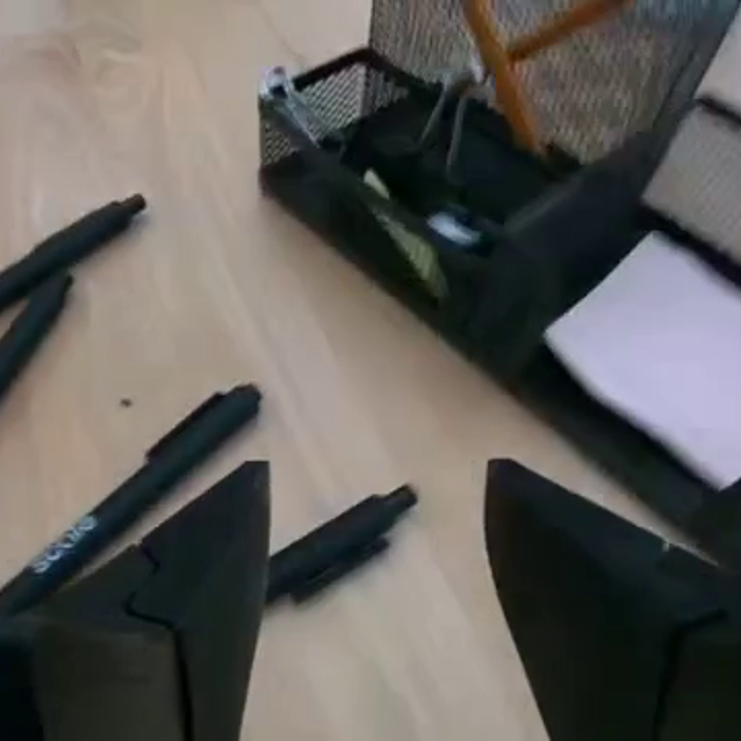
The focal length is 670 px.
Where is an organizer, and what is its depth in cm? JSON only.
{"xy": [661, 163], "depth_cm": 22.5}
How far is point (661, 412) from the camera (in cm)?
19.2
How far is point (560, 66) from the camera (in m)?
0.20
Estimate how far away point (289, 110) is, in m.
0.22
